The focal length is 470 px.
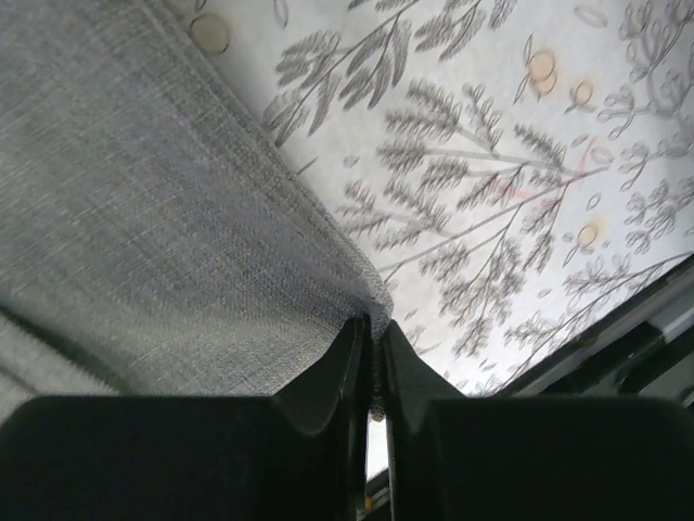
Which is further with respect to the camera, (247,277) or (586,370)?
(586,370)

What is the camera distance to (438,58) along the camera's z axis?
134 millimetres

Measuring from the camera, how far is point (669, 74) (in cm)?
15.9

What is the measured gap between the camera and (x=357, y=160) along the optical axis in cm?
13.9

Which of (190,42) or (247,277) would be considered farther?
(247,277)

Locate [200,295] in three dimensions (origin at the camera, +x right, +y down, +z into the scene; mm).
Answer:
(-44, 11, 144)

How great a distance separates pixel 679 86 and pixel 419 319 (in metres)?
0.13

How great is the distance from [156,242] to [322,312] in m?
0.05

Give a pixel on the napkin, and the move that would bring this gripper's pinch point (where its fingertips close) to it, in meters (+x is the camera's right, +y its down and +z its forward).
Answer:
(114, 217), offset (-0.071, -0.032, -0.020)

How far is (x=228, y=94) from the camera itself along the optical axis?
0.399 feet

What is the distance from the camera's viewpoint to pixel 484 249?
166mm

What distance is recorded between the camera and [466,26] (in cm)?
13.3

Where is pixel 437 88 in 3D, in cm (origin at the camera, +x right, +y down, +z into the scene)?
(2.7, -5.1, 13.8)

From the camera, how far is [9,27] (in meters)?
0.11

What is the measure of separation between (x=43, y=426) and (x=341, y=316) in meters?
0.12

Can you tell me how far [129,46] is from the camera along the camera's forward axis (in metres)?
0.11

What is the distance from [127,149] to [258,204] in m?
0.04
